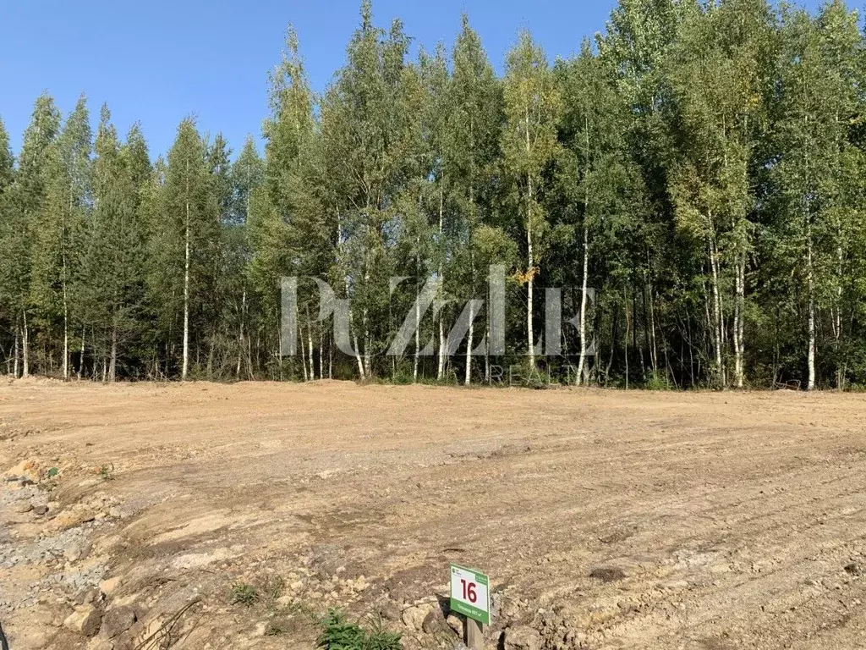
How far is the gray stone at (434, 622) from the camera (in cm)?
364.1
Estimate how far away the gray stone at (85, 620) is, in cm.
426.6
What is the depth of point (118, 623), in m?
4.11
